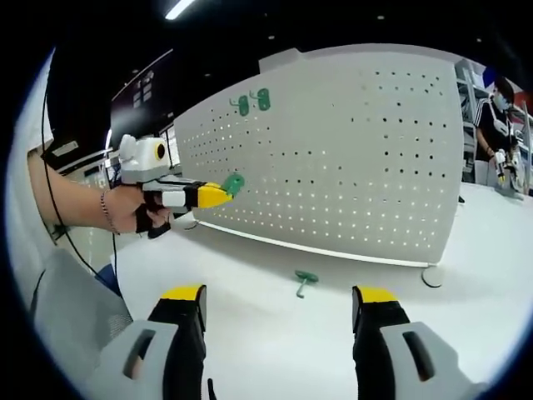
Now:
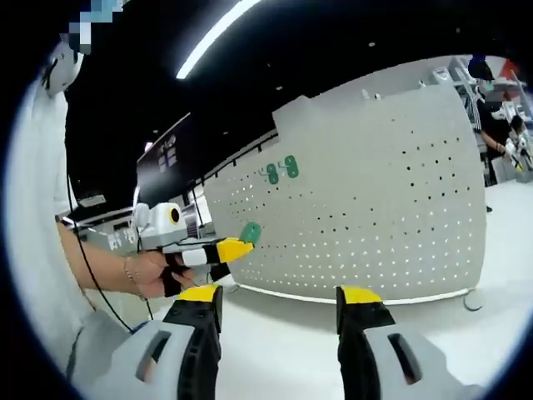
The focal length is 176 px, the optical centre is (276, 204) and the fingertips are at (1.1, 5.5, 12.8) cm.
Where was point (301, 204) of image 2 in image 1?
[269, 144]
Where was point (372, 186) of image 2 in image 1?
[343, 142]
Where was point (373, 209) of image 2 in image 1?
[341, 168]
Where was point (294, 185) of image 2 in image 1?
[264, 119]
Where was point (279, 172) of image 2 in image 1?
[250, 104]
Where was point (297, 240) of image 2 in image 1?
[261, 186]
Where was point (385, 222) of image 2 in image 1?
[351, 183]
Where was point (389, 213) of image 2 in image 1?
[356, 175]
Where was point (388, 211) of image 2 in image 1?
[356, 173]
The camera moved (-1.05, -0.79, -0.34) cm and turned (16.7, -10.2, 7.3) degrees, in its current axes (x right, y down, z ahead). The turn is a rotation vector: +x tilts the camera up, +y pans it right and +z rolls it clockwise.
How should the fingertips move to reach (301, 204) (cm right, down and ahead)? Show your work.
Match in image 1: (269, 144)
Lens distortion: small
Corrected for the turn = (269, 144) rotated by (-16.7, 10.2, -7.3) degrees = (296, 197)
Disparity in y = 197 - 204 = -7 px, too small to triangulate
Depth by eye: about 34.8 cm
Right of the camera: about 4.8 cm
Down from the camera: about -0.1 cm
From the fingertips = (right, down, depth) - fingertips = (4.8, -0.1, 34.8) - (1.1, 5.5, 12.8) = (3.7, -5.6, 22.0) cm
Would closing now pinch that exact spot? no
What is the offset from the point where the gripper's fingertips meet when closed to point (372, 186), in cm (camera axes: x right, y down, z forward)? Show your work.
Match in image 1: (343, 142)
Lens distortion: too large to triangulate
Depth by eye: about 25.4 cm
Right of the camera: about 15.5 cm
Down from the camera: about -3.0 cm
From the fingertips = (right, down, depth) - fingertips = (15.5, -3.0, 25.4) - (1.1, 5.5, 12.8) = (14.4, -8.5, 12.6) cm
Would closing now pinch that exact spot? no
